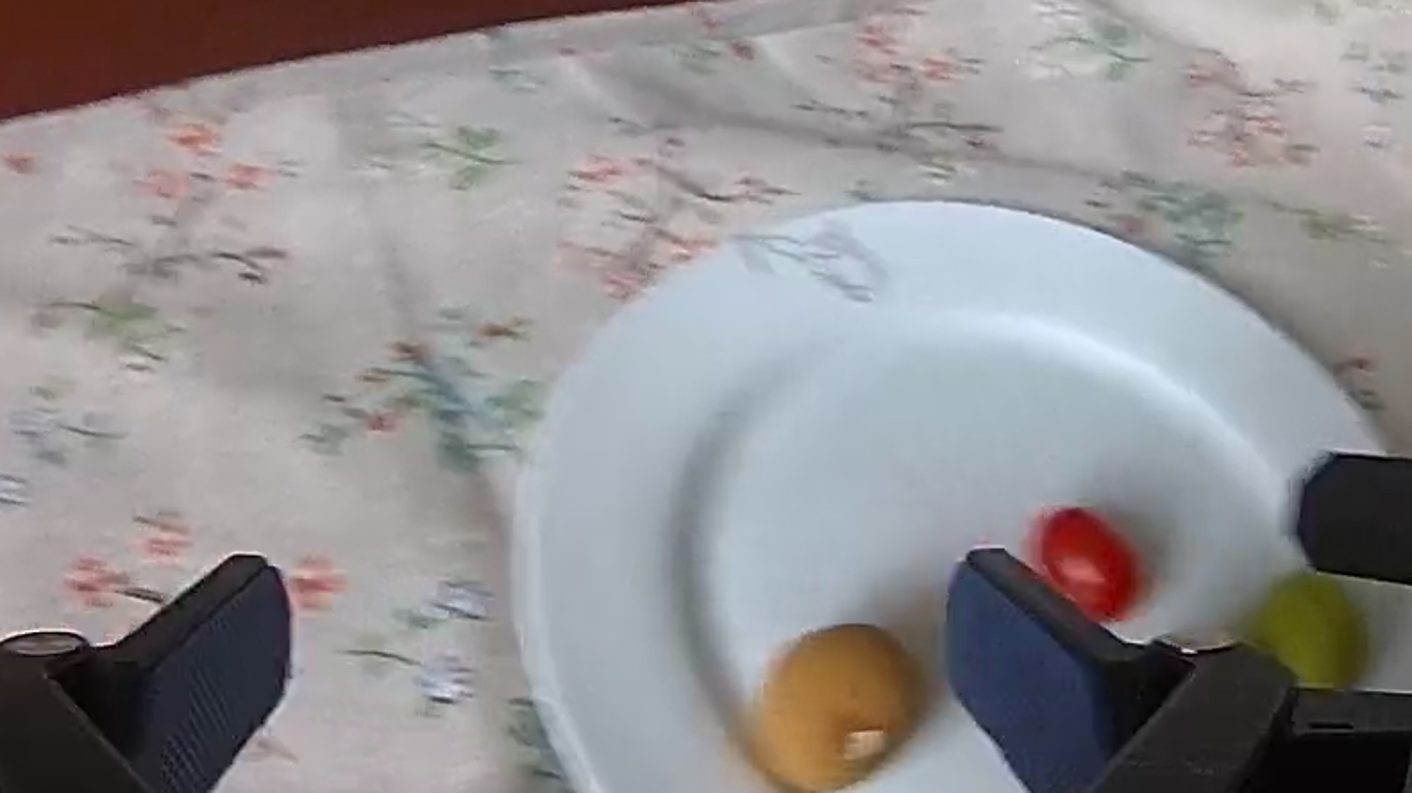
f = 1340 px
If the green fruit at [1309, 622] were picked up and set down at the red cherry tomato at [1089, 556], it would have traveled across the image to the left.
Which way the green fruit at [1309, 622] moves to reach the brown round fruit at [842, 693], left or right in the image: left.
To reach the green fruit at [1309, 622], the white plate at [842, 404] would have to move horizontally in the image, toward the right.
